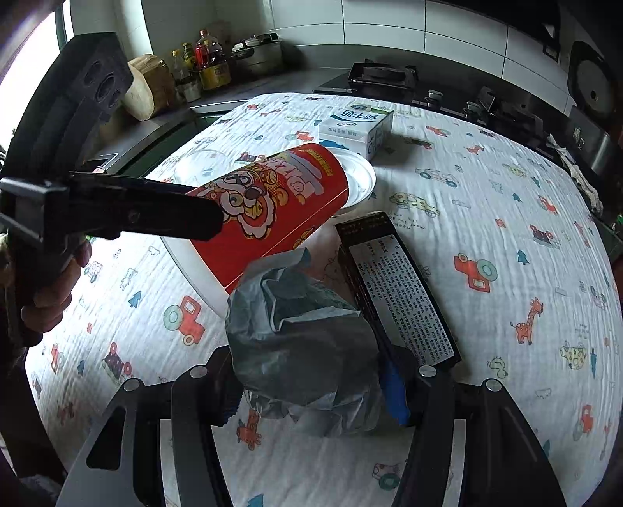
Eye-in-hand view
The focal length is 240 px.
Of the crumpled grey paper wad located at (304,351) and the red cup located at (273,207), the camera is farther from the red cup.
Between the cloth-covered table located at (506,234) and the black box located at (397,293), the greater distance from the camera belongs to the cloth-covered table.
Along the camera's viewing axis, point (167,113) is 25.3 inches out.
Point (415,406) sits 2.5 inches from the camera.
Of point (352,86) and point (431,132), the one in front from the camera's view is point (431,132).
